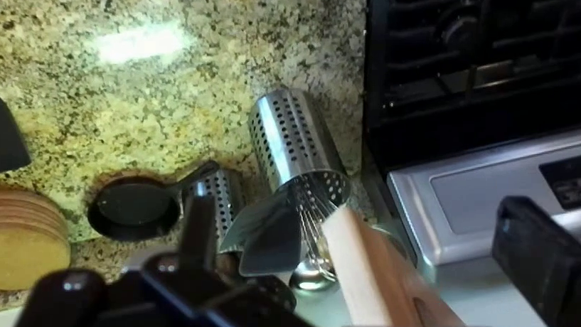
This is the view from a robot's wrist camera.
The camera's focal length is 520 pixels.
The z-distance from the camera to the spot at (273,308) is 9.3 centimetres.
Between the spot at (318,269) and the spot at (119,226), the one closer to the camera is the spot at (318,269).
Looking through the camera, the spot at (91,54) is about 72.7 centimetres away.
The spot at (142,315) has a depth from the camera of 11.0 centimetres.
The image puts the spot at (306,45) at a depth of 80.2 centimetres.
The camera sees the spot at (26,66) at a depth of 71.6 centimetres.
Going straight from the spot at (26,66) to the spot at (91,54) covers 9.1 centimetres.
